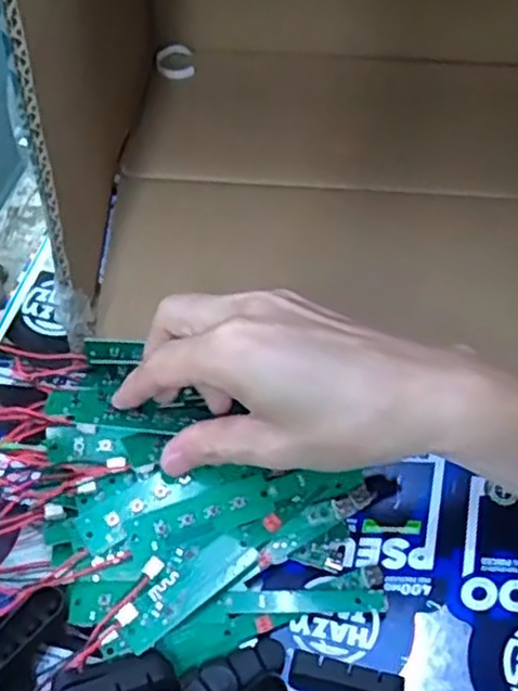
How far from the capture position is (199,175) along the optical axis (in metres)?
0.546

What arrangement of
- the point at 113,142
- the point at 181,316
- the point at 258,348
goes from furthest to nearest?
1. the point at 113,142
2. the point at 181,316
3. the point at 258,348

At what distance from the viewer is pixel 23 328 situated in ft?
1.484

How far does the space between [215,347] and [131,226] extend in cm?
23.0

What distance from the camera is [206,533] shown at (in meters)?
0.353

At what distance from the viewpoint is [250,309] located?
323mm

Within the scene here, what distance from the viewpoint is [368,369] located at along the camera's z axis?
306mm

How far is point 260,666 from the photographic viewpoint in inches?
12.95

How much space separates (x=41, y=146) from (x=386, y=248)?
0.267 metres

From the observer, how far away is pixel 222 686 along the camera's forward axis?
1.022 ft

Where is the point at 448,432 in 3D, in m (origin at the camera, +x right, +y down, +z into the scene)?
(0.074, 0.034, 0.306)

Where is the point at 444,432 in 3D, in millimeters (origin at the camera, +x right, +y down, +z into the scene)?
(73, 34, 306)

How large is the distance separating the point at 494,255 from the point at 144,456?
10.97 inches

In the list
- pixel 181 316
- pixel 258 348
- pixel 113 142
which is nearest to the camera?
pixel 258 348

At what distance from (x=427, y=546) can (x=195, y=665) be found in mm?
123

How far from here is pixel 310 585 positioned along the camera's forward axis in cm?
35.8

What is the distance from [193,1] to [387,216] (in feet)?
0.804

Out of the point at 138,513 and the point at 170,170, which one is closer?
the point at 138,513

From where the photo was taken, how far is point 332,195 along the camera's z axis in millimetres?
533

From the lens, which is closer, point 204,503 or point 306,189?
point 204,503

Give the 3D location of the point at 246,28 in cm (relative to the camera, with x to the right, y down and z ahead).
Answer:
(-1.0, -25.3, 63.7)

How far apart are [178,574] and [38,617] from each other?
2.47 inches

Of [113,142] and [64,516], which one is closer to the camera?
[64,516]
